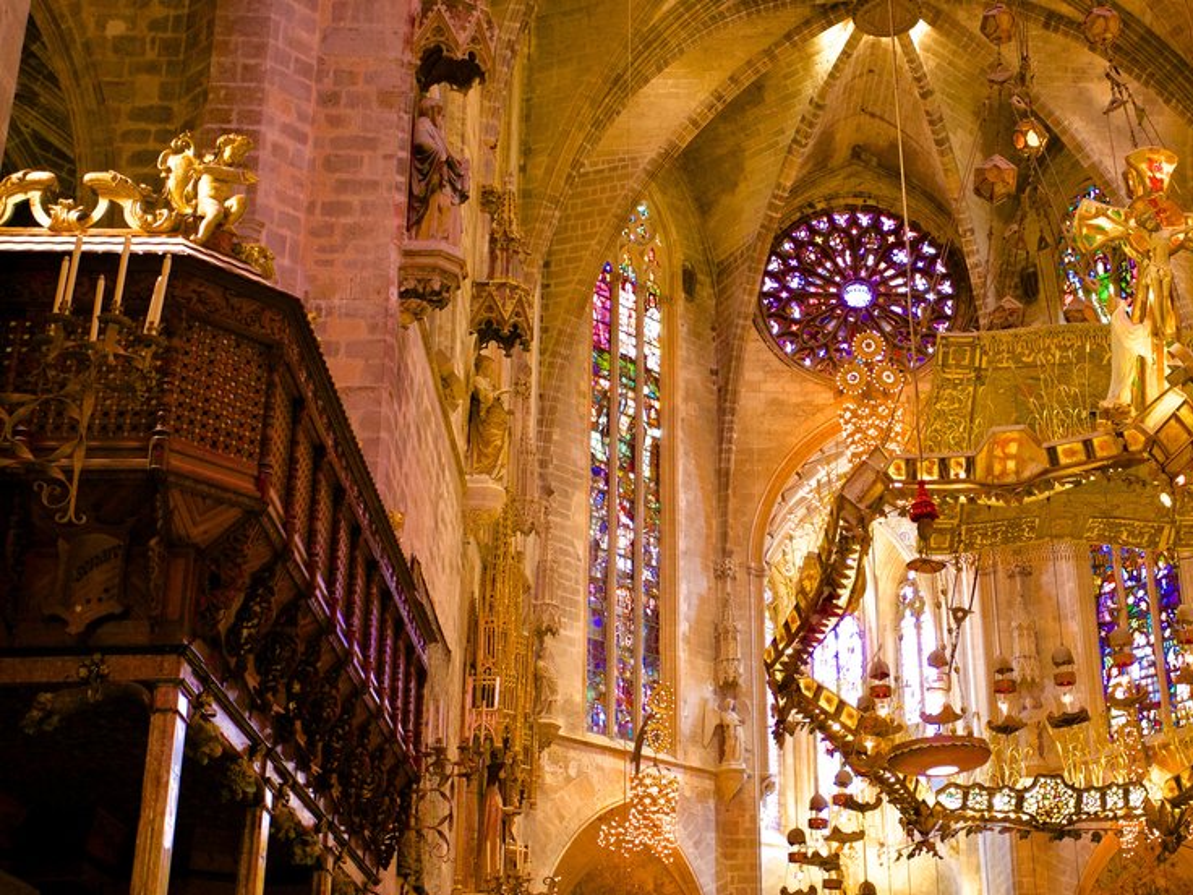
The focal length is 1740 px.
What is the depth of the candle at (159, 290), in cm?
626.2
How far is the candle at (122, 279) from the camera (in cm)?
643.8
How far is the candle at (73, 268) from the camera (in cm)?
646.5
